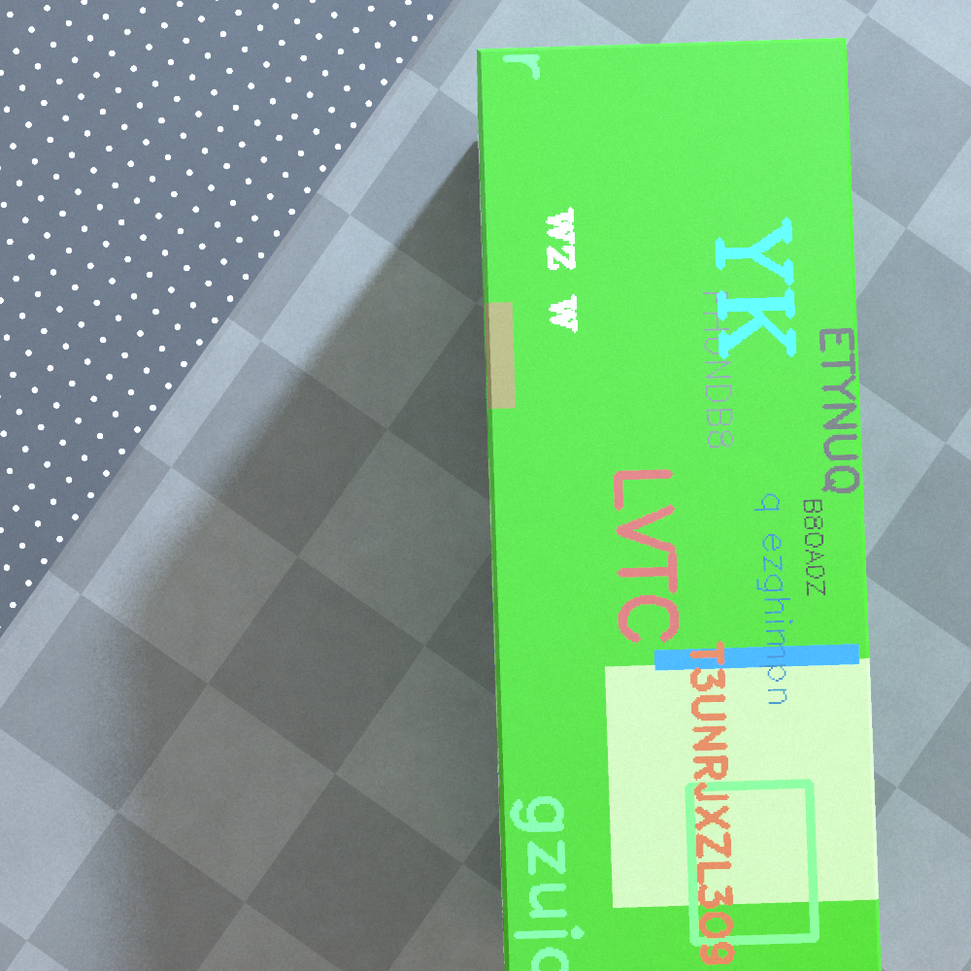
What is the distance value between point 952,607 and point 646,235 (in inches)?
5.07

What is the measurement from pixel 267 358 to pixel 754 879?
0.537 ft

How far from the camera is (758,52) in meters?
0.313

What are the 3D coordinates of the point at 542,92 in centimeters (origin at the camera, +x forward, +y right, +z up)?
(31.3, 1.1, 7.6)

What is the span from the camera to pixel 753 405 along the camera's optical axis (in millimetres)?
311

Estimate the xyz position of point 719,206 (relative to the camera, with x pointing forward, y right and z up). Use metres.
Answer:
(0.312, 0.045, 0.054)

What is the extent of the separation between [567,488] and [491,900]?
4.64 inches

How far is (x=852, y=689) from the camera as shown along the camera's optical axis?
1.015 ft

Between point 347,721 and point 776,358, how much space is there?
0.137 m

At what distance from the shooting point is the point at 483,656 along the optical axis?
379mm

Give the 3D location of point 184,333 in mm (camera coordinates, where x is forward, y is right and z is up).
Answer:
(999, -185, 94)

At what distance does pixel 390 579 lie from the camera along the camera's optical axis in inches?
14.95

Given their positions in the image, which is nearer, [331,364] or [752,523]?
[752,523]

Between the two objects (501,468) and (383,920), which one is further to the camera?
(383,920)

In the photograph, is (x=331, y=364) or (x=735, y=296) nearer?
(x=735, y=296)

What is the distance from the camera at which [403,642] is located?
0.379m

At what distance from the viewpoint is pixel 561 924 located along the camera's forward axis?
308 millimetres

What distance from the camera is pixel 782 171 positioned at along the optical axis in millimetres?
312

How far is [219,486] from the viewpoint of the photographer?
0.380 m

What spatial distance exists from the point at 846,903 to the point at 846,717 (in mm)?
35

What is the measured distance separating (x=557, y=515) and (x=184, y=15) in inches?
30.78
